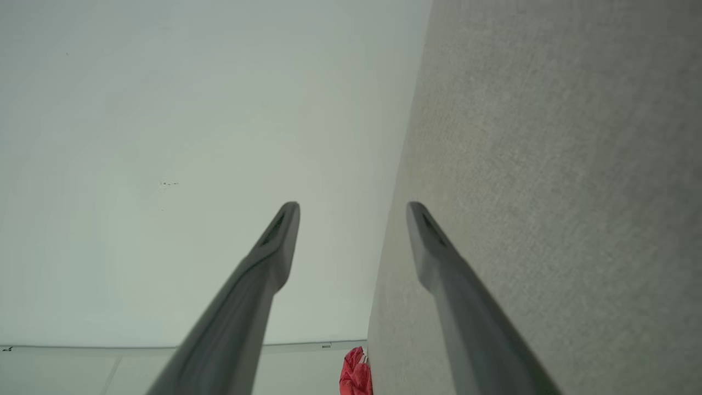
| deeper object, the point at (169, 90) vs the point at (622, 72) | the point at (169, 90) |
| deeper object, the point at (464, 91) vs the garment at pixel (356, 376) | the garment at pixel (356, 376) |
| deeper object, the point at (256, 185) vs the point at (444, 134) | the point at (256, 185) |
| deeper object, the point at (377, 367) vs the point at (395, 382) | the point at (377, 367) |
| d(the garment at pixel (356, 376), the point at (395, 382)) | 26 centimeters |
